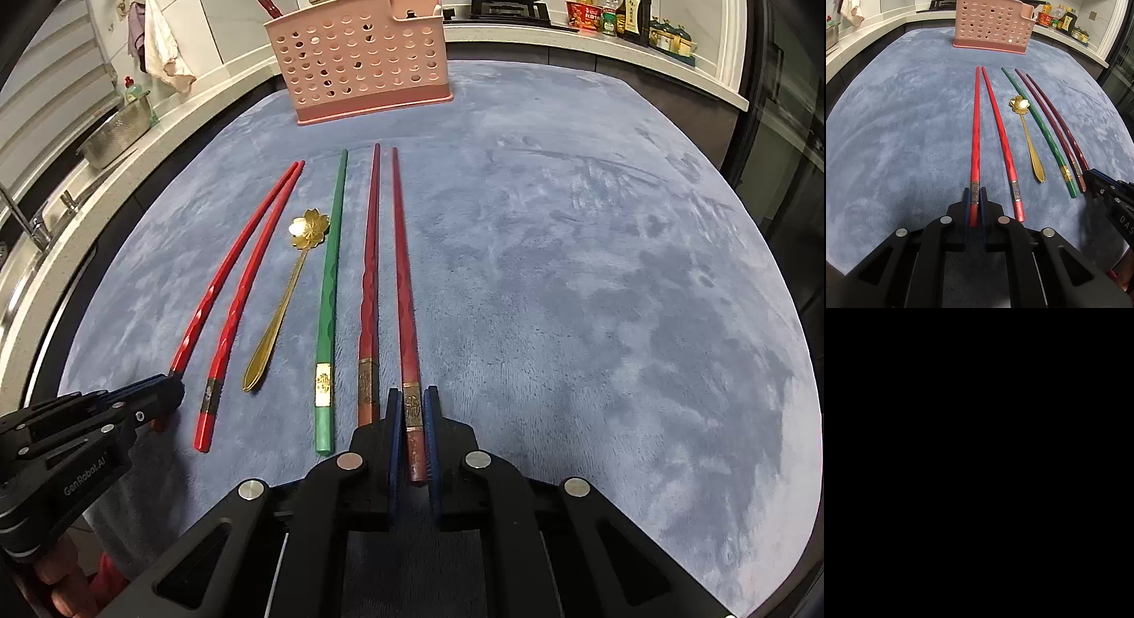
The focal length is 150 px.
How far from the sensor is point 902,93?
175 mm

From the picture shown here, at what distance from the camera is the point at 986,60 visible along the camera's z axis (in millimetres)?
246

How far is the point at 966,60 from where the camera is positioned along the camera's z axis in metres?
0.237

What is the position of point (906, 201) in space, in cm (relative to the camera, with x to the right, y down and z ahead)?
(-6.5, 4.3, 11.4)

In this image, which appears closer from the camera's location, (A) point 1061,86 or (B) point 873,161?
(B) point 873,161

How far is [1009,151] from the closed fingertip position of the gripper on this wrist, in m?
0.055

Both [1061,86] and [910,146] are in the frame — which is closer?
[910,146]

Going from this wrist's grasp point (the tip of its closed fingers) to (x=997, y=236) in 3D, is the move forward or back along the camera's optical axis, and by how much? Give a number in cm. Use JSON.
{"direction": "back", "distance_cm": 6.4}

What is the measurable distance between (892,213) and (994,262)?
0.100 metres

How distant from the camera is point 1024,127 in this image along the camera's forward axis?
173 millimetres

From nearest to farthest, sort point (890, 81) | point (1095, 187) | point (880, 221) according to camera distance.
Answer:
point (880, 221) → point (1095, 187) → point (890, 81)

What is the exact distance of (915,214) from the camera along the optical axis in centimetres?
11.0

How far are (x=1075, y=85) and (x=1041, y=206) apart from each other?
31.3 cm

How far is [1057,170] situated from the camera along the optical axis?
0.150 m

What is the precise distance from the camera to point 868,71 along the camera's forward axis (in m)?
0.202

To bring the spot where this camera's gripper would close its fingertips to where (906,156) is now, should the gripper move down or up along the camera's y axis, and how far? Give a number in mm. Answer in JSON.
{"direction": "up", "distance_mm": 31}

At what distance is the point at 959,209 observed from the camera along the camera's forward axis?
8.9 centimetres

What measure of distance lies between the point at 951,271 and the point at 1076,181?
16.5 cm

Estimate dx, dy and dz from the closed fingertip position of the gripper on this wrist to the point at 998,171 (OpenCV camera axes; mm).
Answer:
(23, -18, 10)

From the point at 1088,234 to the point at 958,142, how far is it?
0.185m

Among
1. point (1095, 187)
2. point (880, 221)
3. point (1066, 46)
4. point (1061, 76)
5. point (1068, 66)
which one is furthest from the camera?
point (1066, 46)

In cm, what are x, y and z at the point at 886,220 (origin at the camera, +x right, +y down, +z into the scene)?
(-8.3, 6.0, 10.2)

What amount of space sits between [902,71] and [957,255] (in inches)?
11.14

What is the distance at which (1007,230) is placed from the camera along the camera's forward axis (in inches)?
2.65

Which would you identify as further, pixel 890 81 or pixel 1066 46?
pixel 1066 46

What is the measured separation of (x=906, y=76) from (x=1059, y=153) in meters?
0.255

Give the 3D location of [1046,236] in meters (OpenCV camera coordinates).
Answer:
(0.034, 0.042, 0.060)
